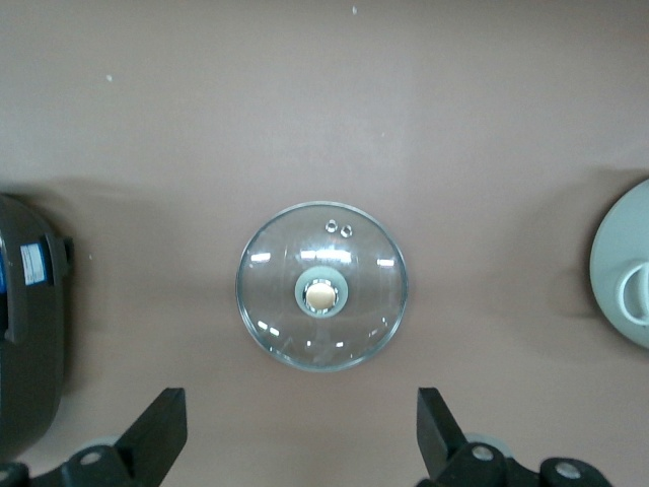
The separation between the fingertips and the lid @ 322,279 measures 351 millimetres.
